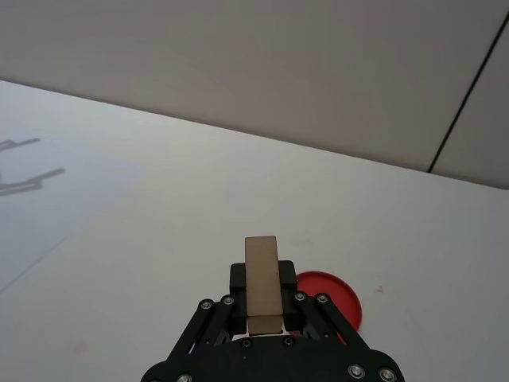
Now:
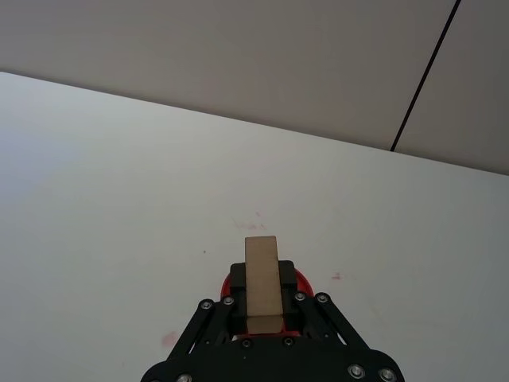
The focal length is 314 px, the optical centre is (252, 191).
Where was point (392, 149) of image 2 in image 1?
[429, 170]
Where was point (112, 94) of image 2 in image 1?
[168, 115]
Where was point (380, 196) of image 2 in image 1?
[418, 216]
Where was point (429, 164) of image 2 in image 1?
[466, 186]
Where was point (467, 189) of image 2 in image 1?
[506, 212]
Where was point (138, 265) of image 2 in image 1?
[204, 272]
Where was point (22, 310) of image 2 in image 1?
[114, 305]
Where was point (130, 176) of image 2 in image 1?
[190, 192]
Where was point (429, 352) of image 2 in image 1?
[467, 364]
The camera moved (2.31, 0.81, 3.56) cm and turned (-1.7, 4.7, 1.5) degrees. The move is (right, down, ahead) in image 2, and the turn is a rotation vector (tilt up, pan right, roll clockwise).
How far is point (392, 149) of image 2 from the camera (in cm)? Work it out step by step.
Same point in image 1: (429, 170)
Lens distortion: small
Without the rotation = (429, 170) rotated by (1.7, -4.7, -1.5) degrees = (396, 158)
Disparity in y = 158 - 149 = 9 px, too small to triangulate
Depth ≈ 41.2 cm
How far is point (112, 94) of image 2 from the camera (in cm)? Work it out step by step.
Same point in image 1: (168, 115)
Lens distortion: small
Without the rotation = (168, 115) rotated by (1.7, -4.7, -1.5) degrees = (137, 106)
Disparity in x = 137 - 112 = 25 px
Pixels from centre = 137 - 252 = -115 px
Depth = (focal length * move right - pixels from centre * move ahead) / disparity = (314 * 2.31 - (-115) * 3.56) / 25 = (725.34 - (-409.4)) / 25 = 1134.74 / 25 = 45.4 cm
